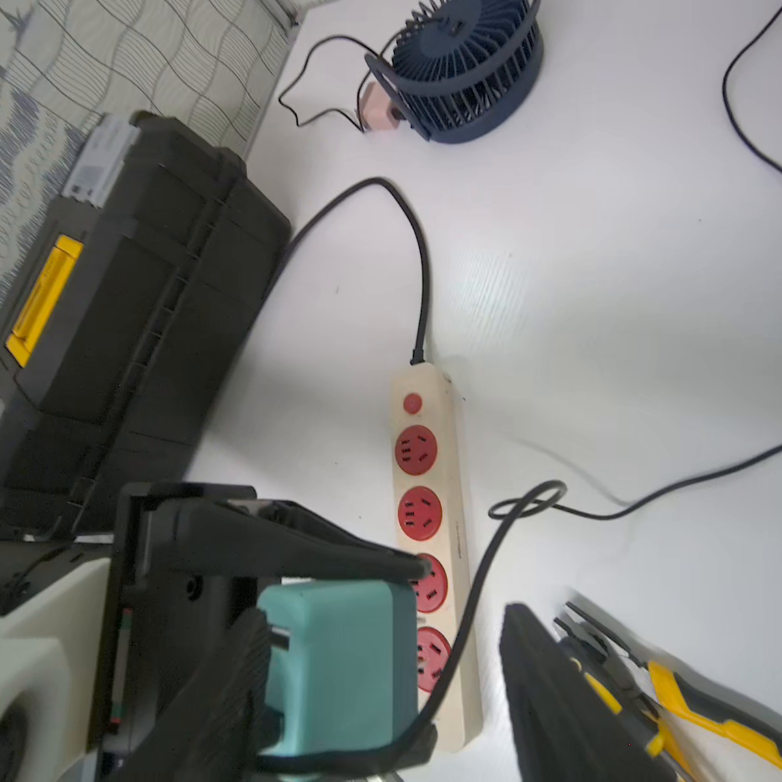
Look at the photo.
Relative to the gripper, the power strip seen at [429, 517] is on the right.
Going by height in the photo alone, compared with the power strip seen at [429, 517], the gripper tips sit lower.
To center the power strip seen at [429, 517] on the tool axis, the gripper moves 0.033 metres right and 0.142 metres down.
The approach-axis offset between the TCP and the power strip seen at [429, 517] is 0.190 metres.
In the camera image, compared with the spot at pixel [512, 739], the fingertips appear higher.
